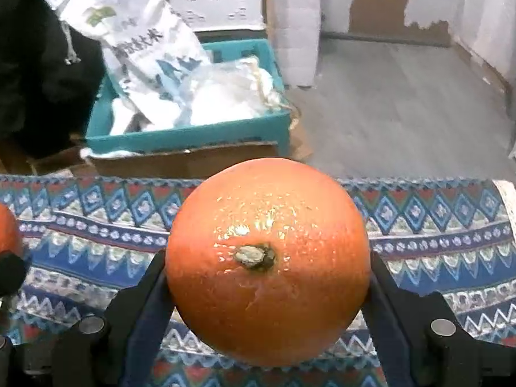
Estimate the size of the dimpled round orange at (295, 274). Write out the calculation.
Real span ≈ 5.7 cm
Opposite edges: (176, 215), (360, 307)
Span in pixels = sqrt((360 - 176)^2 + (307 - 215)^2) = 206 px
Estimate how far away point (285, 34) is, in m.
1.120
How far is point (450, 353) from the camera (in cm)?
6.2
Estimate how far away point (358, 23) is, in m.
1.559
